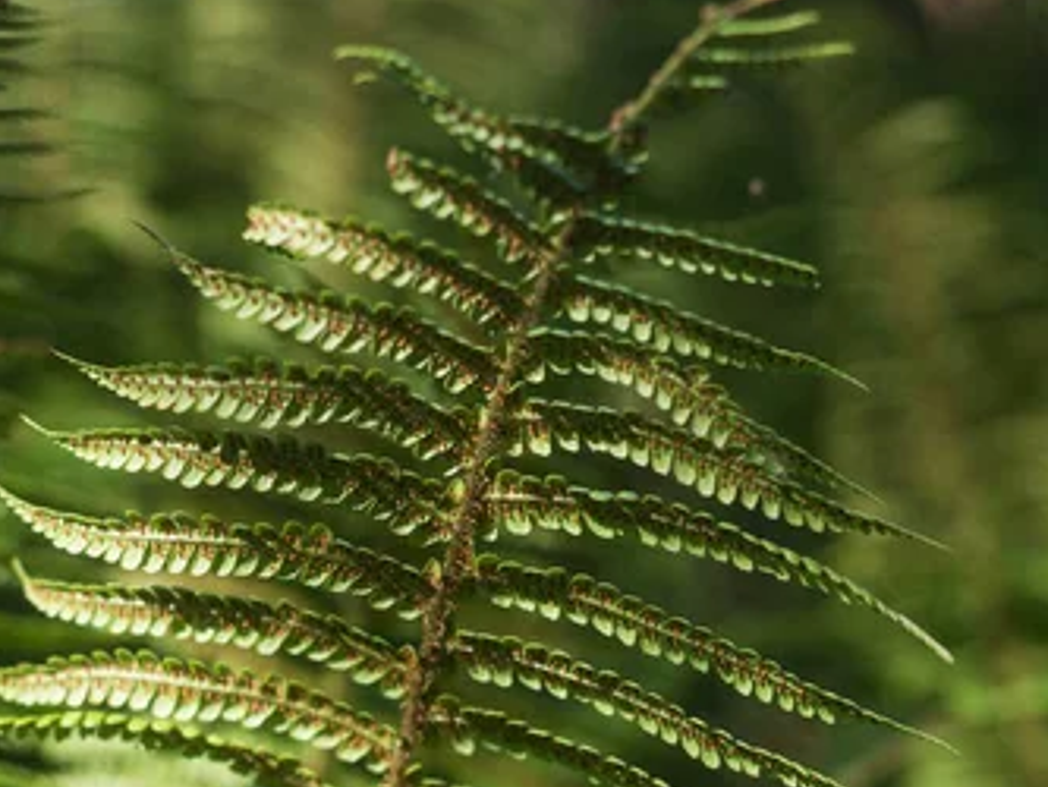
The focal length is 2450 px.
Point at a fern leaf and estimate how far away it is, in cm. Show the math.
Pixel: (678, 536)
Endpoints: (495, 486), (948, 653)
Apparent size = √((948 − 495)² + (653 − 486)²) = 483 px
Real size ≈ 9.0 cm
Depth = focal length × real size / apparent size = 2450 × 9.0 / 483 = 45.7 cm
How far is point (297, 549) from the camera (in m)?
0.467
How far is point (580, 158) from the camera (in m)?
0.469
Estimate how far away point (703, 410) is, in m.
0.456
